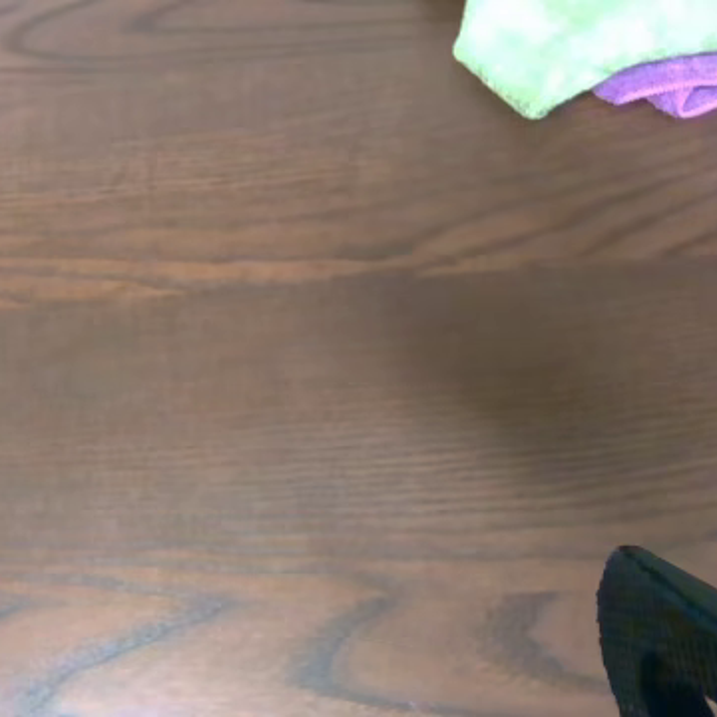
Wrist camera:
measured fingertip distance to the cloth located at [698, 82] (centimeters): 44.1
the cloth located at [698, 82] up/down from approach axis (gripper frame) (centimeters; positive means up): 6.1
